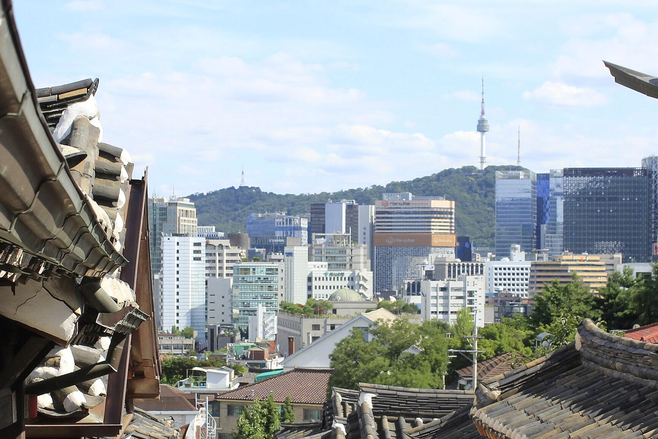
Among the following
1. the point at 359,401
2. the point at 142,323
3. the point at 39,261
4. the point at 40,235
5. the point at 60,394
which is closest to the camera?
the point at 40,235

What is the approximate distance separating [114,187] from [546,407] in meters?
8.80

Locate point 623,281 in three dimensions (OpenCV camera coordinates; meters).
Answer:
(21.66, 4.55, 78.95)

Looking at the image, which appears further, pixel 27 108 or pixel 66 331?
pixel 66 331

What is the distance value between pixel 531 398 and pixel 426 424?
27.6ft

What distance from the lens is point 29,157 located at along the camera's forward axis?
2.52 meters

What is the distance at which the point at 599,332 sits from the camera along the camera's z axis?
1488 cm

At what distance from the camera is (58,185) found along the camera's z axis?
3.02m

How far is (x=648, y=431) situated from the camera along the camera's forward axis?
35.7 ft

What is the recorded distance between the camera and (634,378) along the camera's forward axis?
42.9 ft

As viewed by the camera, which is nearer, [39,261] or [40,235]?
[40,235]

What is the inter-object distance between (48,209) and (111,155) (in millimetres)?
4289

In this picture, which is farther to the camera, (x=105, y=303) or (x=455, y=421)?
(x=455, y=421)

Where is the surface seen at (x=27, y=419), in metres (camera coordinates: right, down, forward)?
(-2.59, 1.71, 9.18)

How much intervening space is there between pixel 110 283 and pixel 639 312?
66.1m

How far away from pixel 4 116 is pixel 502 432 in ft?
39.8

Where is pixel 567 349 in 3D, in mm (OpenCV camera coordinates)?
(3591, 1949, 16097)

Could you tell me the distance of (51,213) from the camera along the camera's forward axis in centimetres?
323

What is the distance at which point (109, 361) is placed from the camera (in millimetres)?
8832

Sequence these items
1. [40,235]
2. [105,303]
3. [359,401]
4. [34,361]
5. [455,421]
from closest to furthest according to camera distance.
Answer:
[40,235], [105,303], [34,361], [455,421], [359,401]

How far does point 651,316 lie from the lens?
6744 cm

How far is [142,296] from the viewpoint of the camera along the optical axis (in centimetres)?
1133

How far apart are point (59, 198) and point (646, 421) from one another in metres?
9.32
